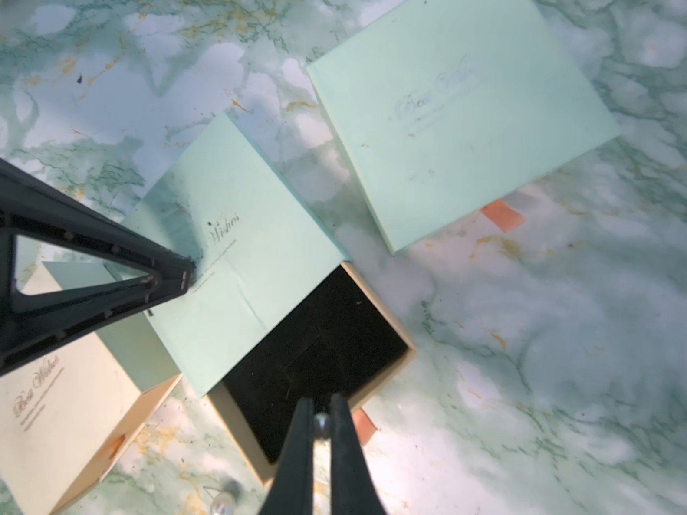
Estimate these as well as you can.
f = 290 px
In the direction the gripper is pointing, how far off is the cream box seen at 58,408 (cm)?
approximately 3.7 centimetres

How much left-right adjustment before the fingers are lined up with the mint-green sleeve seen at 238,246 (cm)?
3.4 centimetres left

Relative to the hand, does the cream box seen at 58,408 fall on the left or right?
left

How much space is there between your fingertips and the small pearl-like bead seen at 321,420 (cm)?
approximately 1.1 centimetres

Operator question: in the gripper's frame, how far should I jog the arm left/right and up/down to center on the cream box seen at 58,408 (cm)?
13.2 centimetres left; 4.9 centimetres down

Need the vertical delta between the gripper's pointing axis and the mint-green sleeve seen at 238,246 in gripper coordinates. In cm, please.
2.9 centimetres up

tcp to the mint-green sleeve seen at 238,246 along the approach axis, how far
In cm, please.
approximately 5.9 centimetres

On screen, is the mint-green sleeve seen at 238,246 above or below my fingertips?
above

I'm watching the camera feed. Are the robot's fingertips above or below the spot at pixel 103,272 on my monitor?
below

